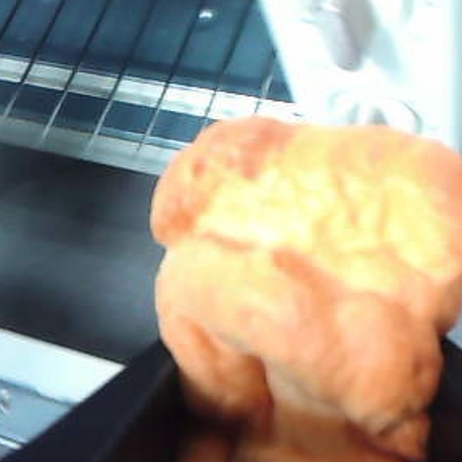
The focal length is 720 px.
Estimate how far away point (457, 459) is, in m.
0.096
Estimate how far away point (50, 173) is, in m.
0.406
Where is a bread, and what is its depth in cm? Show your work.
Location: (324, 245)
Edge pixels: (161, 330), (437, 352)
Apparent size = sqrt((437 - 161)^2 + (352 - 330)^2) = 277 px
Real size: about 3.9 cm
Distance = focal length * real size / apparent size = 720 * 3.9 / 277 = 10.1 cm
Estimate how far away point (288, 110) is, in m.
0.369
